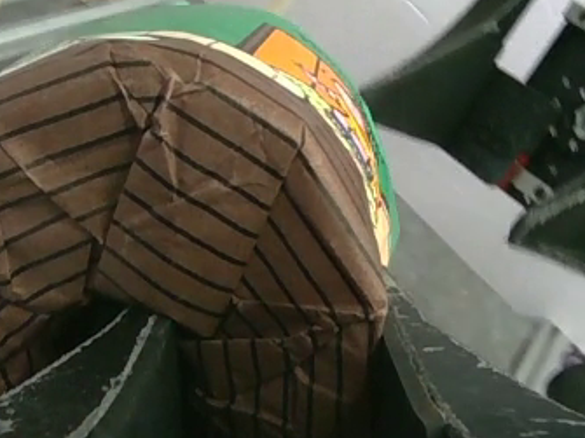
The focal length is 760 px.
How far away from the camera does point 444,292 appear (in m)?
0.817

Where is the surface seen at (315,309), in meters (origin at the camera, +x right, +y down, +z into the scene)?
(0.003, 0.013, 0.108)

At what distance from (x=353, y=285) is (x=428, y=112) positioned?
26.1 centimetres

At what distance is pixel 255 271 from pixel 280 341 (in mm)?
11

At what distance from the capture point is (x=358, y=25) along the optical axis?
916 mm

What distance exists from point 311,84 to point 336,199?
27mm

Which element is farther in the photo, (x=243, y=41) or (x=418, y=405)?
(x=243, y=41)

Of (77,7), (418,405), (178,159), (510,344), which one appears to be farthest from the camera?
(510,344)

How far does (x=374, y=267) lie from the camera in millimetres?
108

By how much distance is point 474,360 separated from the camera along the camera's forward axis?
3.74 inches

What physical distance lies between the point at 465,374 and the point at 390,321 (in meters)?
0.019

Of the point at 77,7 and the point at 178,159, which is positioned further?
the point at 77,7

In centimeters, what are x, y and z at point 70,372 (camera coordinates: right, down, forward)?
(-2.6, 1.8, 9.0)

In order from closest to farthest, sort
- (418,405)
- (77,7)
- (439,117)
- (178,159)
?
(418,405) < (178,159) < (439,117) < (77,7)

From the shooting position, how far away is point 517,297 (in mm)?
904

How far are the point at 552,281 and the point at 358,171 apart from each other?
823mm

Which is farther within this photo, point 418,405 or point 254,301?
point 254,301

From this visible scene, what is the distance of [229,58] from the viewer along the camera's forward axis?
0.364 feet

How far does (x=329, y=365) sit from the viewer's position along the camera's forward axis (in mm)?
108

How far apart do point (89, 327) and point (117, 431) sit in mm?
49

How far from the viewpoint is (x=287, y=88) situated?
112mm

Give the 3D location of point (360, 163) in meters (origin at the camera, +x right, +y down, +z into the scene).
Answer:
(0.011, -0.009, 0.122)

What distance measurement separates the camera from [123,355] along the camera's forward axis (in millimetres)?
95
